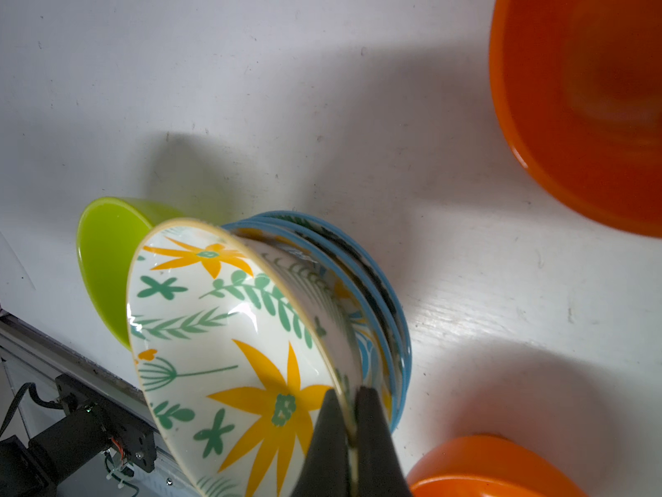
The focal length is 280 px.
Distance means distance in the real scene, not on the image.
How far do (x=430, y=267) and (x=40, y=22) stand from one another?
380mm

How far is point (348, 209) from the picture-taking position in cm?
17.5

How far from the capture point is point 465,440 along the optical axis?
6.01 inches

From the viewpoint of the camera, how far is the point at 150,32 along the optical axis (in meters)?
0.208

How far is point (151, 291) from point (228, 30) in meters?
0.155

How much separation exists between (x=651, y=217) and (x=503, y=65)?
0.061m

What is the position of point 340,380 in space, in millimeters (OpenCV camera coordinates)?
(3, 34, 77)

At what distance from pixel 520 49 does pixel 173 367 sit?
194 mm

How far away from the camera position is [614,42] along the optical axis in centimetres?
10.1

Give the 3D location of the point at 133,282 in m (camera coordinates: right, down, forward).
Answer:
(-0.088, 0.014, 0.131)

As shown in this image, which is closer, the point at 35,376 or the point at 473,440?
the point at 473,440

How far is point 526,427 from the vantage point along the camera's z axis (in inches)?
6.34

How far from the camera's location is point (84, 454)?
371mm

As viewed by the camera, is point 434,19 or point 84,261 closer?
point 434,19

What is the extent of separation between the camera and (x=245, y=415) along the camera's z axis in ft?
0.484

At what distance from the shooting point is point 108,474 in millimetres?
455

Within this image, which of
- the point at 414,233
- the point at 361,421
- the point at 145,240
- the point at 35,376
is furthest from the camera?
the point at 35,376
